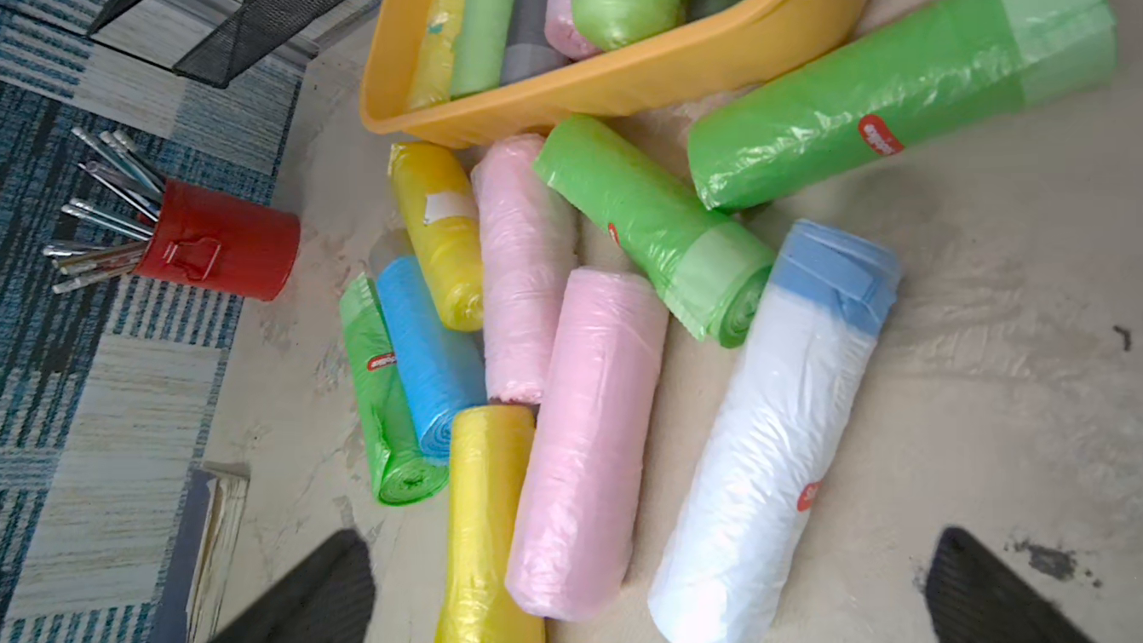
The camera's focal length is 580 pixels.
- More than 30 mm wide: is that true of the pink roll at 580,494? (yes/no)
= Yes
- The yellow roll at 489,640 from the green roll at 1011,43, distance (millimeters)? Digits only.
= 305
